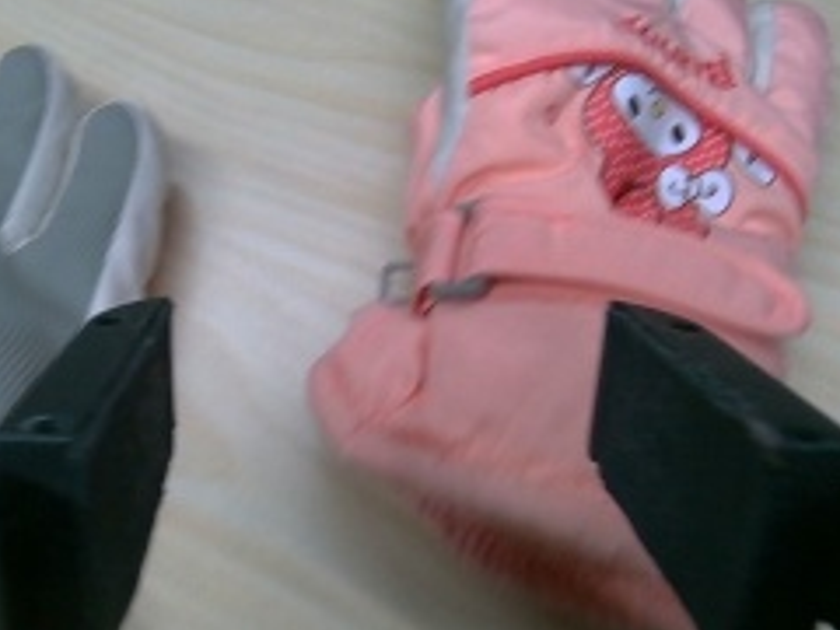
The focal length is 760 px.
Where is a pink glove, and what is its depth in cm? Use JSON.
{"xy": [617, 124], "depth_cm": 16.5}
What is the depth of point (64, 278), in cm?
17.8
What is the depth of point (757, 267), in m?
0.143
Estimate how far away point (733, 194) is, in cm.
17.0
